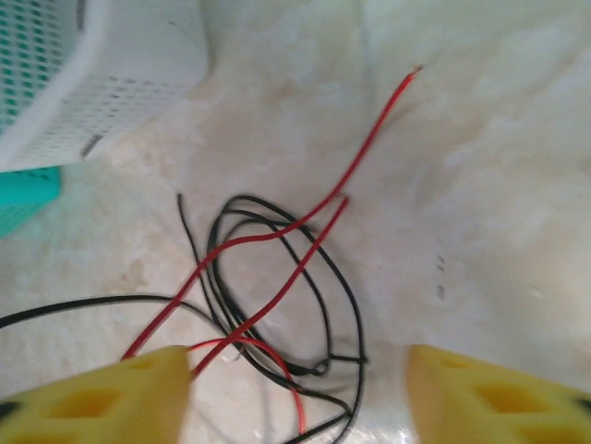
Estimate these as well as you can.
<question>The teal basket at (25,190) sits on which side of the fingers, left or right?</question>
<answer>left</answer>
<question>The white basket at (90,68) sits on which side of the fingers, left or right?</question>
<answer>left</answer>
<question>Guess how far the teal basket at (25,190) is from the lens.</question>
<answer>37.6 cm</answer>
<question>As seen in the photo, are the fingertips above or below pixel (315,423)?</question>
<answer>above</answer>
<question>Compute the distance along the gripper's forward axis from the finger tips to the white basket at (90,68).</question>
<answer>12.5 cm</answer>
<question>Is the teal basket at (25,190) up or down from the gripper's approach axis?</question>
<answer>down</answer>
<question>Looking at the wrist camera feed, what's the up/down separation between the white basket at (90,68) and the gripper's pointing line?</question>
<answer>6.5 cm up</answer>
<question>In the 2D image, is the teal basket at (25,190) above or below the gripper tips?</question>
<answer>above</answer>
